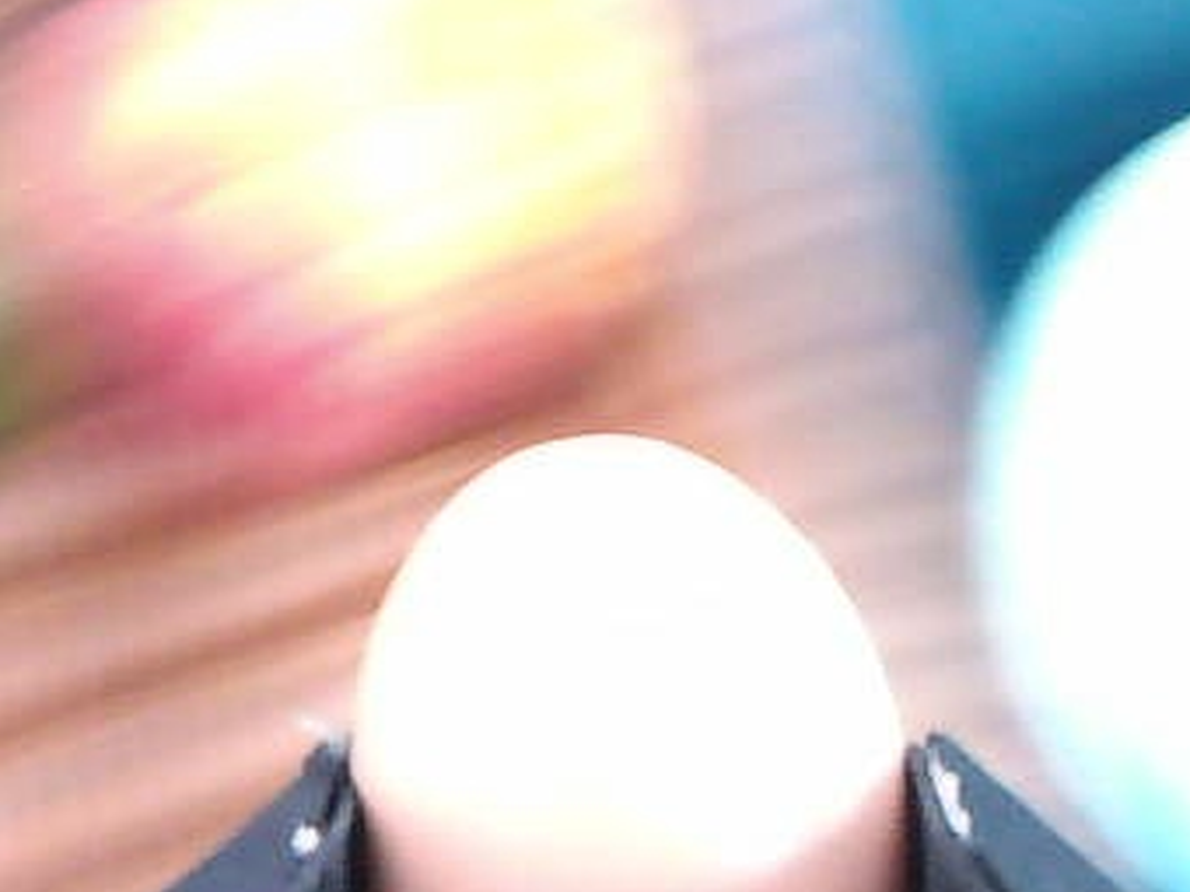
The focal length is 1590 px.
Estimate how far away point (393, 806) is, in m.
0.109
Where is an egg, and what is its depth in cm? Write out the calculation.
Pixel: (628, 743)
Edges: (368, 838), (899, 819)
Apparent span = √((899 − 368)² + (838 − 819)²) = 531 px
Physical span ≈ 3.7 cm
Depth = focal length × physical span / apparent span = 1590 × 3.7 / 531 = 11.1 cm
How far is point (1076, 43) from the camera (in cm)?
31.2
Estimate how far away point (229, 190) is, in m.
0.203
